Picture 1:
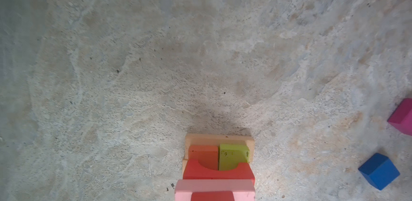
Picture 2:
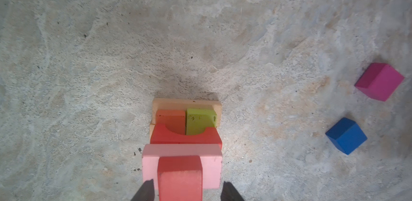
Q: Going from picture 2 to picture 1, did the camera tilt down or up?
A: Up.
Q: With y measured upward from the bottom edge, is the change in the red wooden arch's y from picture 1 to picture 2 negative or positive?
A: Positive.
